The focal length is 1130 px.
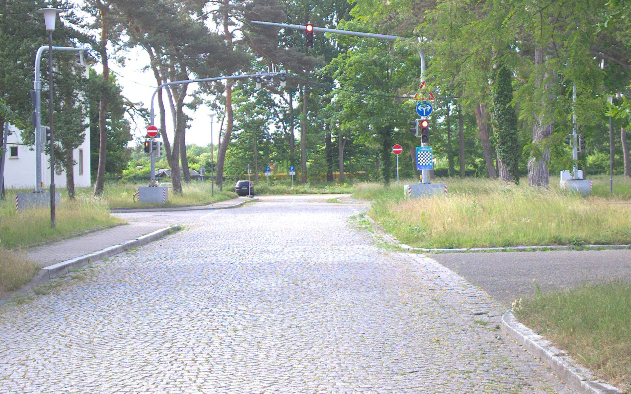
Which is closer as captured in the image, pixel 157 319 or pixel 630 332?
pixel 630 332

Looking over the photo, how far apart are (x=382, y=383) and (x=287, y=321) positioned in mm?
3406

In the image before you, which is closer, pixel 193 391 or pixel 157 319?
pixel 193 391

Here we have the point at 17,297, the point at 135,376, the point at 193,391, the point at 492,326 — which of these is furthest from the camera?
the point at 17,297

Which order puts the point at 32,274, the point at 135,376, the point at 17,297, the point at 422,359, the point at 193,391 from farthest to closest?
the point at 32,274, the point at 17,297, the point at 422,359, the point at 135,376, the point at 193,391

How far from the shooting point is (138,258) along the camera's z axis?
2159cm

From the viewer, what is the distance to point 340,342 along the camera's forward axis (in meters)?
10.3

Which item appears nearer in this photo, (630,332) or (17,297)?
(630,332)

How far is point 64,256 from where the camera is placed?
819 inches

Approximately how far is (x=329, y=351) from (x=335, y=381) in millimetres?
1389

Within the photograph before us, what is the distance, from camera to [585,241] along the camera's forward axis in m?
22.4

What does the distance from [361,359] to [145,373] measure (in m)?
1.82

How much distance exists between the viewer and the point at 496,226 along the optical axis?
23.5m

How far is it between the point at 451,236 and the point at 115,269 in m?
7.52

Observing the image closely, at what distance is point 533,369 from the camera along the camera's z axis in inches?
360

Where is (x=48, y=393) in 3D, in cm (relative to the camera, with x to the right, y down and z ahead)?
(-191, 143, 810)

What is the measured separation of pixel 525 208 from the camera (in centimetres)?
2584

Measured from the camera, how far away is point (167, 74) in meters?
65.3

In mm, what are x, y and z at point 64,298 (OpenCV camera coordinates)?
(-3278, 1380, 14856)

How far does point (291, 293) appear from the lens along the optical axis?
14526 millimetres

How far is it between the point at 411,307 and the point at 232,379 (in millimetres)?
5116

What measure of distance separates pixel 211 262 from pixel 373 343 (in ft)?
32.0

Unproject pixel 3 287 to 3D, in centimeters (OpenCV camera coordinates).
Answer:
(-404, 122, 1467)
